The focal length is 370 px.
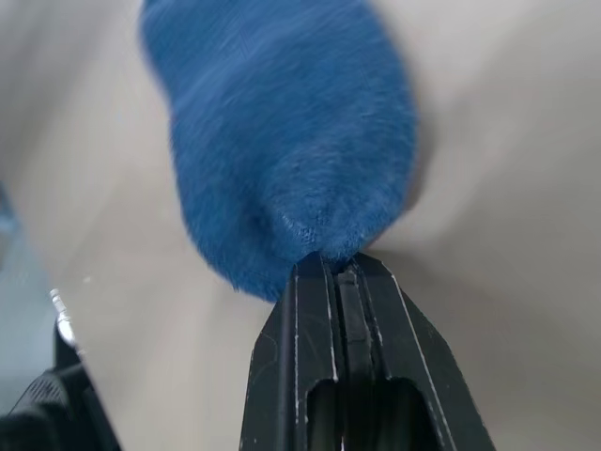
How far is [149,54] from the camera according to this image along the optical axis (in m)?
0.137

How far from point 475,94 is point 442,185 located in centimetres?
2.4

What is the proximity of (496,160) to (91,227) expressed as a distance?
0.493 feet

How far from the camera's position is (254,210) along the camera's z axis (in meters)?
0.102

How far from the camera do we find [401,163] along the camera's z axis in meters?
0.087

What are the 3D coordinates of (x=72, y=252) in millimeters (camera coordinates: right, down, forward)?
(-96, 11, 158)

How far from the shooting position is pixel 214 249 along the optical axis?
0.104 m

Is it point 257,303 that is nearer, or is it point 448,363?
point 448,363

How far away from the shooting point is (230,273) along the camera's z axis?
102 mm

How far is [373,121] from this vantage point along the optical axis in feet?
0.299

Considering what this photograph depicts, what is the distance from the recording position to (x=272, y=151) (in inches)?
4.01

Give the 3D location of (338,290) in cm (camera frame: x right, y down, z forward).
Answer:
(0.9, 1.3, 7.6)

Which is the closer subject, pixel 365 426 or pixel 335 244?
pixel 365 426

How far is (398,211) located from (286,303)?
0.115 feet

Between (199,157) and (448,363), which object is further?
(199,157)

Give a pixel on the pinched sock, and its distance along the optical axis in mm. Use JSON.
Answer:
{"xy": [283, 141], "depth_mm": 101}

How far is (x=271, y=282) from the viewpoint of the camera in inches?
3.88
